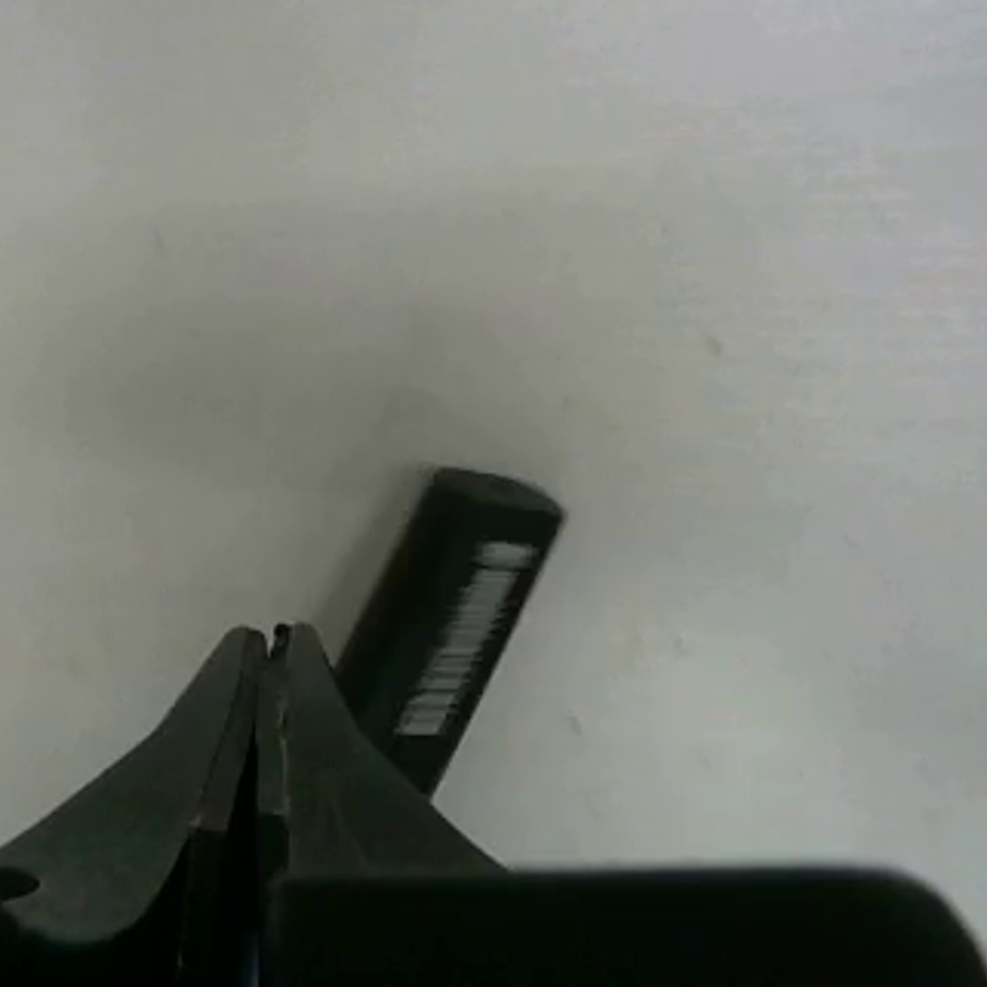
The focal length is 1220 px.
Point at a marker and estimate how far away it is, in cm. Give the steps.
Position in the image: (453, 604)
Edges: (374, 589), (501, 650)
Apparent size = √((501 - 374)² + (650 - 589)²) = 141 px
True size ≈ 2.0 cm
Depth = focal length · true size / apparent size = 1220 · 2.0 / 141 = 17.3 cm
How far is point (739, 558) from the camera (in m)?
0.17
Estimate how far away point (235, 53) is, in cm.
16.4
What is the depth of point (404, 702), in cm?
17.9
